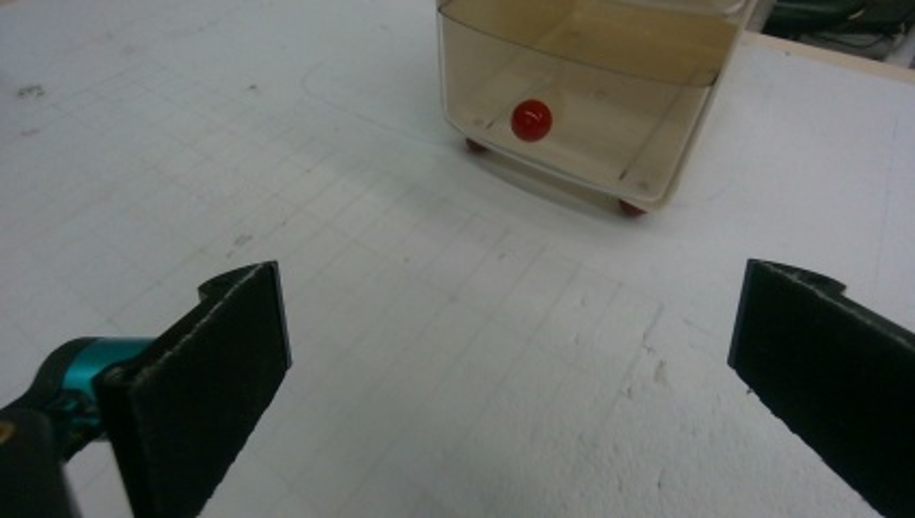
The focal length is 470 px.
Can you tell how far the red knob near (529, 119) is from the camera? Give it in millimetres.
approximately 193 mm

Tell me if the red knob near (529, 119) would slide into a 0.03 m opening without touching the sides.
yes

